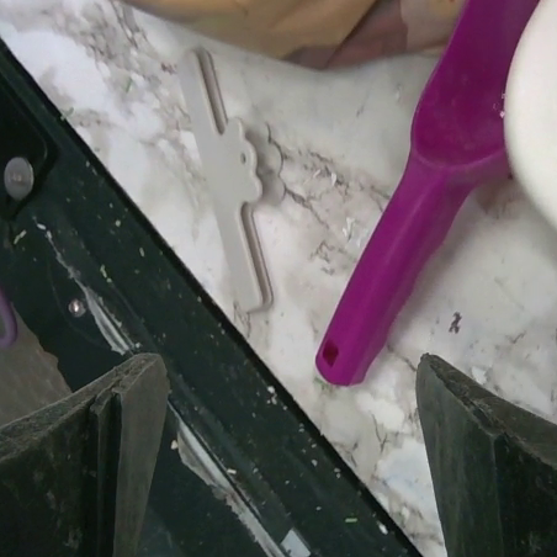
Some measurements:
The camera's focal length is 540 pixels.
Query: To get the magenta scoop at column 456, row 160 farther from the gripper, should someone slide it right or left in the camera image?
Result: right
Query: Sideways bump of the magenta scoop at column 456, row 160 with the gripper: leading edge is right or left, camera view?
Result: right
